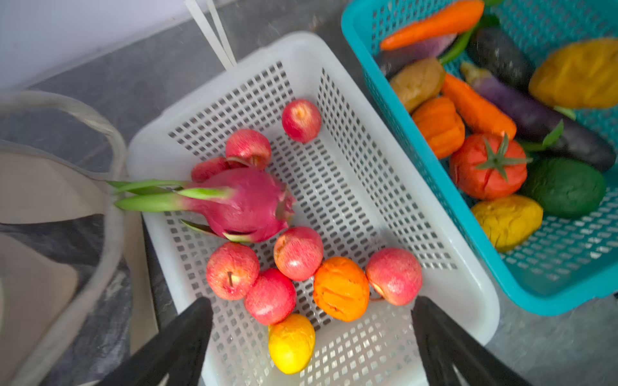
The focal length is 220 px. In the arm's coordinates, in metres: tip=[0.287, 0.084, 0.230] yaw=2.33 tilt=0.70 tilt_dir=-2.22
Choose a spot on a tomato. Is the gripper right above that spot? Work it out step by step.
Tomato: pixel (488, 167)
Going straight down, the gripper lands at: (328, 265)
Gap right in the image ≈ 0.181 m
Gap up in the image ≈ 0.101 m
Image right, in the arm's axes = (cos(yaw), sin(yaw)) = (cos(2.33), sin(2.33)) = (-0.688, 0.725)
Image up, in the arm's axes = (-sin(yaw), cos(yaw)) = (-0.725, -0.688)
Move = gap right · image right + gap up · image up = 0.181 · (-0.688, 0.725) + 0.101 · (-0.725, -0.688) = (-0.198, 0.062) m
Goal = tip + move = (0.287, 0.084) + (-0.198, 0.062) = (0.089, 0.146) m
Distance to move = √((-0.198)² + 0.062²) = 0.207 m
Lined up (within 0.02 m)? 0.207 ≥ 0.02, so no
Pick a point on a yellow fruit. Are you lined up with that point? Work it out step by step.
Yellow fruit: pixel (290, 344)
Going straight down, the gripper lands at: (328, 265)
Gap right in the image ≈ -0.043 m
Gap up in the image ≈ -0.078 m
Image right, in the arm's axes = (cos(yaw), sin(yaw)) = (cos(2.33), sin(2.33)) = (-0.688, 0.725)
Image up, in the arm's axes = (-sin(yaw), cos(yaw)) = (-0.725, -0.688)
Move = gap right · image right + gap up · image up = -0.043 · (-0.688, 0.725) + (-0.078) · (-0.725, -0.688) = (0.086, 0.022) m
Goal = tip + move = (0.287, 0.084) + (0.086, 0.022) = (0.373, 0.106) m
Distance to move = √(0.086² + 0.022²) = 0.089 m
Lined up (within 0.02 m)? 0.089 ≥ 0.02, so no
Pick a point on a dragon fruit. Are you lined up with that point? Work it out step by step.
Dragon fruit: pixel (244, 203)
Going straight down, the gripper lands at: (328, 265)
Gap right in the image ≈ -0.087 m
Gap up in the image ≈ 0.063 m
Image right, in the arm's axes = (cos(yaw), sin(yaw)) = (cos(2.33), sin(2.33)) = (-0.688, 0.725)
Image up, in the arm's axes = (-sin(yaw), cos(yaw)) = (-0.725, -0.688)
Move = gap right · image right + gap up · image up = -0.087 · (-0.688, 0.725) + 0.063 · (-0.725, -0.688) = (0.014, -0.106) m
Goal = tip + move = (0.287, 0.084) + (0.014, -0.106) = (0.301, -0.022) m
Distance to move = √(0.014² + (-0.106)²) = 0.107 m
Lined up (within 0.02 m)? 0.107 ≥ 0.02, so no
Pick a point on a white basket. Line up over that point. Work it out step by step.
White basket: pixel (301, 44)
Going straight down, the gripper lands at: (328, 265)
Gap right in the image ≈ -0.025 m
Gap up in the image ≈ 0.236 m
Image right, in the arm's axes = (cos(yaw), sin(yaw)) = (cos(2.33), sin(2.33)) = (-0.688, 0.725)
Image up, in the arm's axes = (-sin(yaw), cos(yaw)) = (-0.725, -0.688)
Move = gap right · image right + gap up · image up = -0.025 · (-0.688, 0.725) + 0.236 · (-0.725, -0.688) = (-0.154, -0.180) m
Goal = tip + move = (0.287, 0.084) + (-0.154, -0.180) = (0.133, -0.096) m
Distance to move = √((-0.154)² + (-0.180)²) = 0.237 m
Lined up before moving (within 0.02 m)? 0.237 ≥ 0.02, so no
